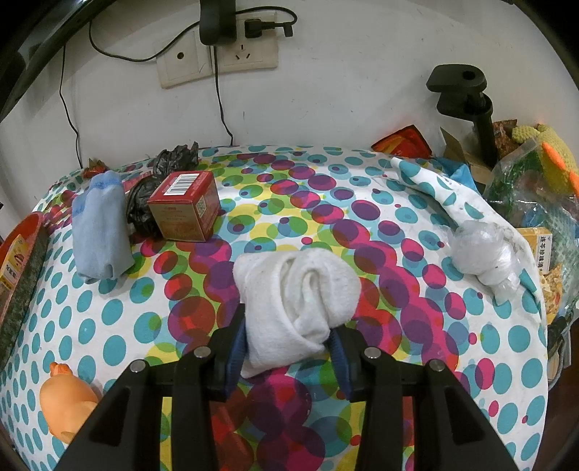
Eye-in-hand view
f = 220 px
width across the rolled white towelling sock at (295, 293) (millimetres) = 49
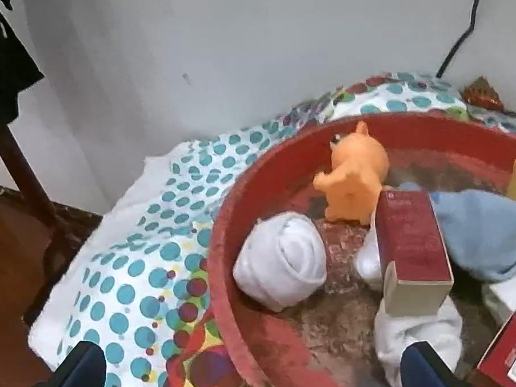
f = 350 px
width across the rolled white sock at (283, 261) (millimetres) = 56
